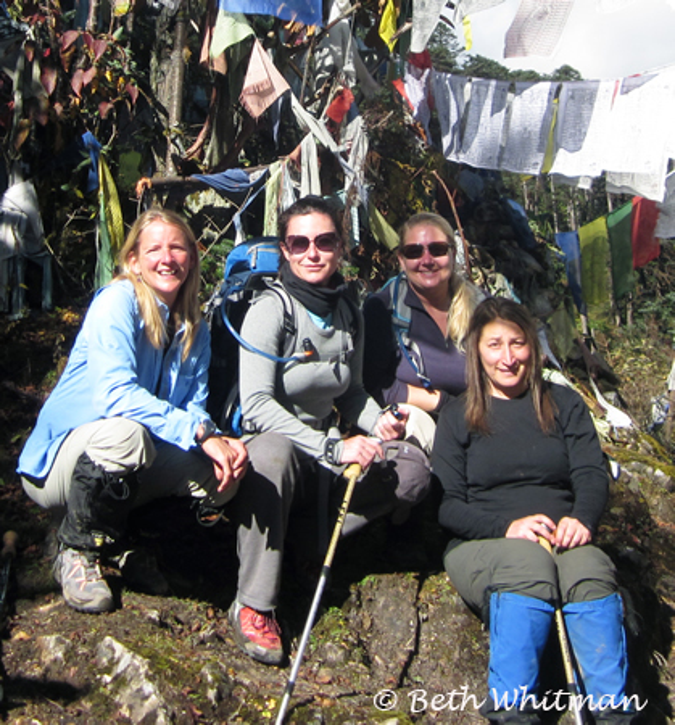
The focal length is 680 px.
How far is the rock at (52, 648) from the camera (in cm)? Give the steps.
Edge pixels: (37, 644), (71, 644)
True span ~ 12.6 cm
Apparent span = 71 - 37 = 34 px
Distance = focal length * true span / apparent span = 680 * 12.6 / 34 = 252.0 cm
